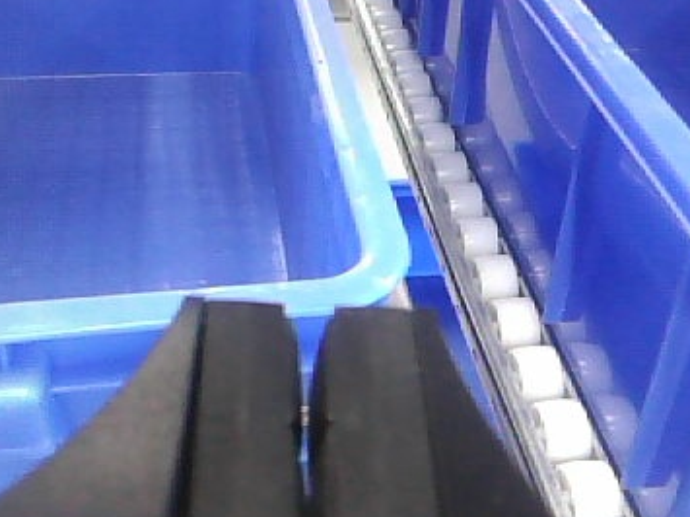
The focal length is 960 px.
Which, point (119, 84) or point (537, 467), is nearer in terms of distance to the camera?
point (537, 467)

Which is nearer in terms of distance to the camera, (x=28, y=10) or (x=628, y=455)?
(x=628, y=455)

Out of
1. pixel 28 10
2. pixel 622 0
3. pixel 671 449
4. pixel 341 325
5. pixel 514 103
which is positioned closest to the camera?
pixel 341 325

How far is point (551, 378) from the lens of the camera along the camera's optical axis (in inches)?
19.18

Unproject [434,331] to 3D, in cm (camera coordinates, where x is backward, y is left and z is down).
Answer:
(-12.4, -1.1, 0.9)

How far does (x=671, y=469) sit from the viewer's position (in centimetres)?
39.5

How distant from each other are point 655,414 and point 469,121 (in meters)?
0.280

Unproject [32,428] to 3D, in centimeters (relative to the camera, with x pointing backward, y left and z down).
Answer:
(-27.0, 8.7, 4.7)

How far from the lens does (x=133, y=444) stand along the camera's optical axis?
0.306 feet

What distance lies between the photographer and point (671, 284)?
36.7cm

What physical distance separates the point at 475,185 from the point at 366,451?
1.703 feet

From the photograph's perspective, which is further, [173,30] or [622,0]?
[622,0]

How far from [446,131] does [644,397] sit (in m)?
0.294

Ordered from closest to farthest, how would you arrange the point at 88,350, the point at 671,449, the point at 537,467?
the point at 88,350, the point at 671,449, the point at 537,467

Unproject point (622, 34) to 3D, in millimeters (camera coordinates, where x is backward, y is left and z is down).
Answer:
(-755, -217, -176)

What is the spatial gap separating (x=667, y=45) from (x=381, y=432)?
0.727 meters

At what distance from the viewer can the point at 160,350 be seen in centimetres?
11.1

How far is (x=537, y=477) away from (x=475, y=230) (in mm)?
164

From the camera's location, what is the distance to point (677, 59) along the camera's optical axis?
74.9cm

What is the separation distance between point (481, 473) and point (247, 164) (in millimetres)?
498

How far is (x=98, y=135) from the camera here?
60.1 cm

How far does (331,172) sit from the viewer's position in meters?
0.345

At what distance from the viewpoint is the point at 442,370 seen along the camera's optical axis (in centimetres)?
11.6
